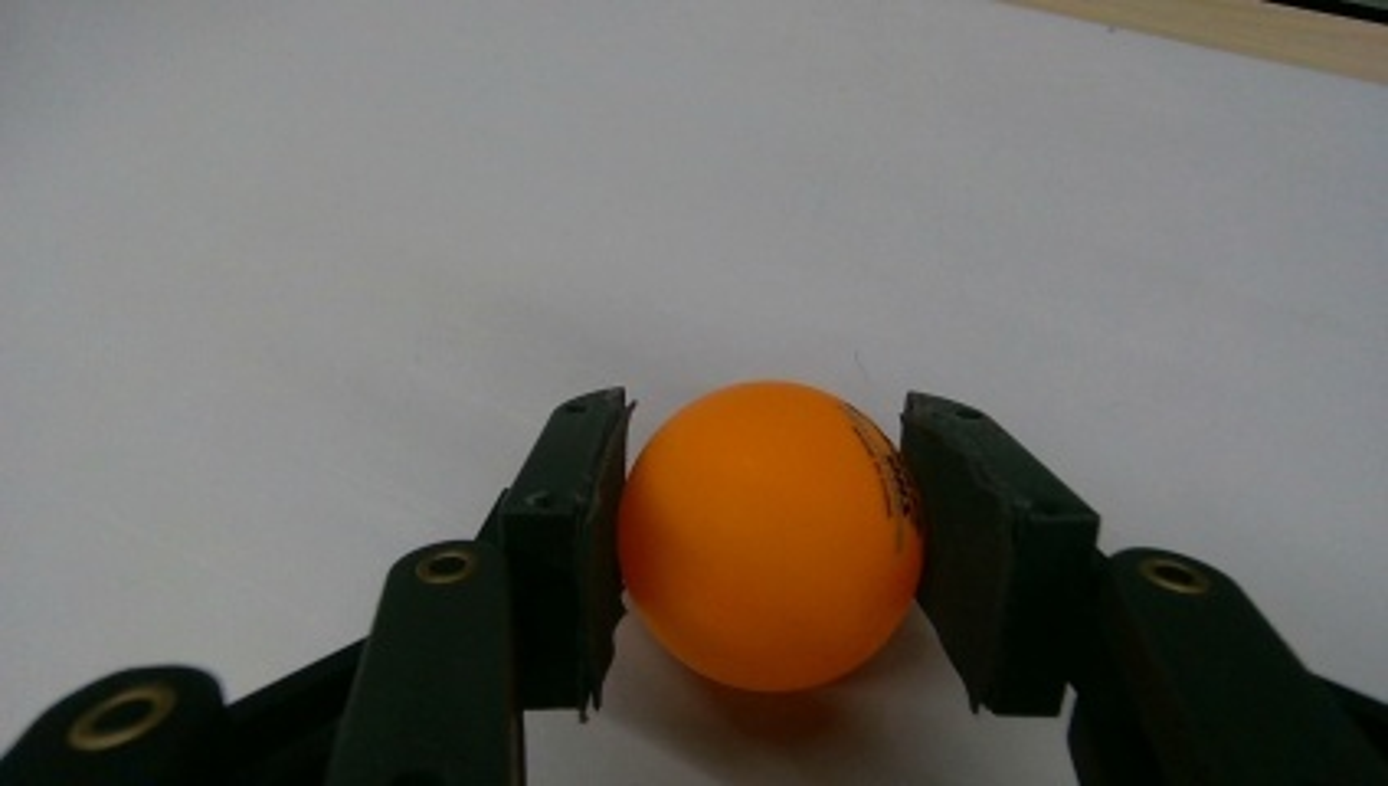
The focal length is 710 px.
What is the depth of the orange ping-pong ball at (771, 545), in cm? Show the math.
Real size ~ 3.3 cm
Opposite edges: (753, 385), (787, 688)
Size in pixels = sqrt((787 - 753)**2 + (688 - 385)**2) = 305 px
Depth = focal length * real size / size in pixels = 710 * 3.3 / 305 = 7.7 cm
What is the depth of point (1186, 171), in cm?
16.6
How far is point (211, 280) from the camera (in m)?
0.150
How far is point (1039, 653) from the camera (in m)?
0.068
